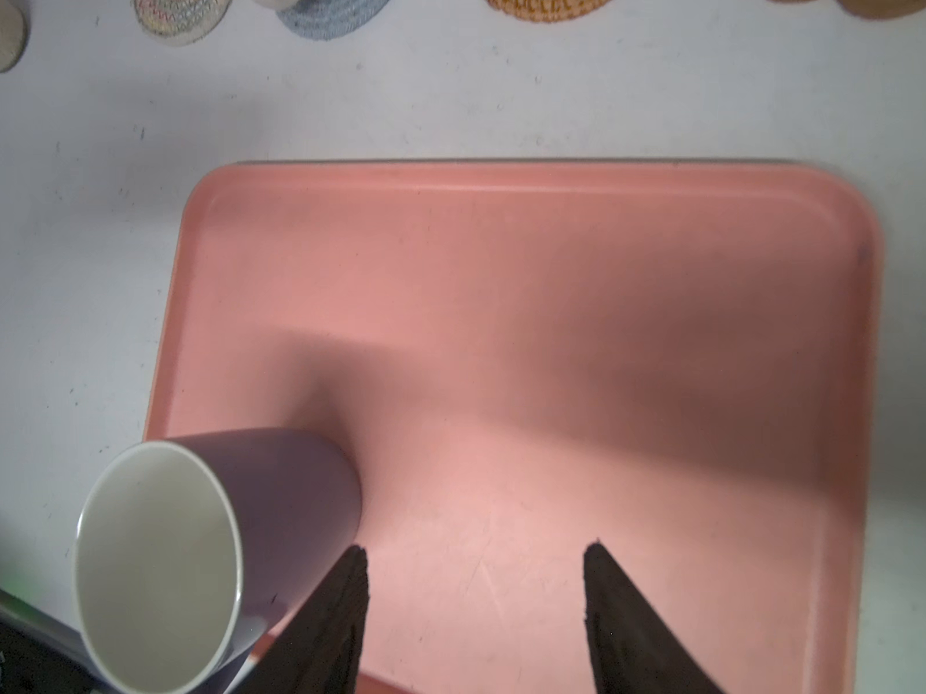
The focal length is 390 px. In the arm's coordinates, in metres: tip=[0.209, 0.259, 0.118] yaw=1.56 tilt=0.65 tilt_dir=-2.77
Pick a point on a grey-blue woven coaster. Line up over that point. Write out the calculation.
Grey-blue woven coaster: at (333, 22)
Where the gripper would land: (534, 479)
Gap right in the image: about -0.127 m
Gap up in the image: about 0.267 m
Image right, in the arm's axes = (cos(yaw), sin(yaw)) = (cos(1.56), sin(1.56)) = (0.011, 1.000)
Image up, in the arm's axes = (-sin(yaw), cos(yaw)) = (-1.000, 0.011)
Move = gap right * image right + gap up * image up = -0.127 * (0.011, 1.000) + 0.267 * (-1.000, 0.011) = (-0.268, -0.124) m
Target = tip + move = (0.209, 0.259) + (-0.268, -0.124) = (-0.059, 0.135) m
Length of the move = sqrt((-0.268)^2 + (-0.124)^2) = 0.295 m
Lined up before moving (within 0.02 m)? 0.295 >= 0.02, so no
